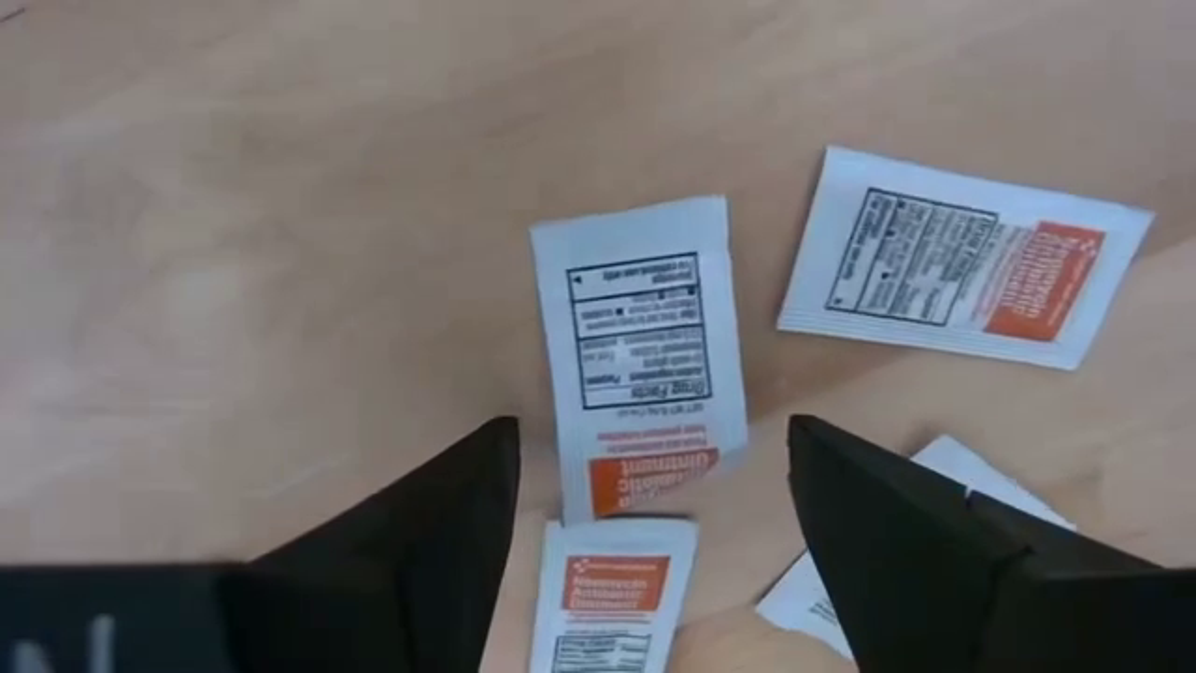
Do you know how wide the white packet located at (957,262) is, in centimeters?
Something like 3.2 centimeters.
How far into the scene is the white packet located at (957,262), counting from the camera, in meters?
Close to 0.106 meters.
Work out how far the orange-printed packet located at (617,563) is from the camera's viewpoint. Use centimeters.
I'd estimate 12.6 centimeters.
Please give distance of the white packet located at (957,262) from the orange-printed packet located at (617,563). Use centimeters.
About 8.7 centimeters apart.
